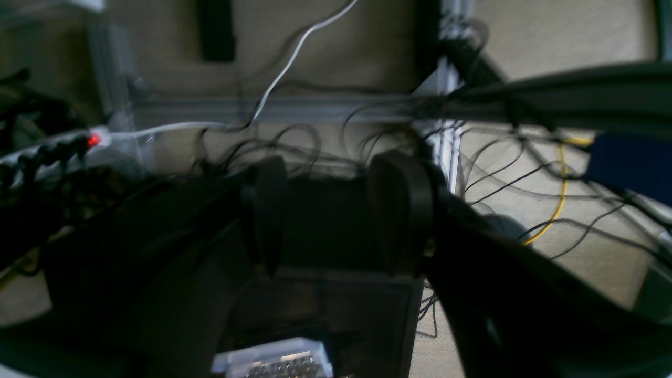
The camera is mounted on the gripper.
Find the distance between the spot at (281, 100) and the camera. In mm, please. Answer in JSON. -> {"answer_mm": 762}
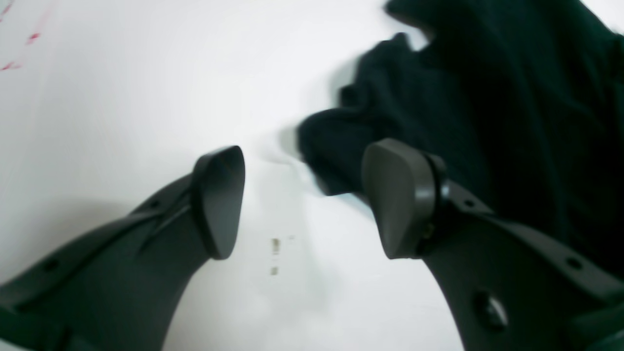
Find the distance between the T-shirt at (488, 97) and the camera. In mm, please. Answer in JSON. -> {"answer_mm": 222}
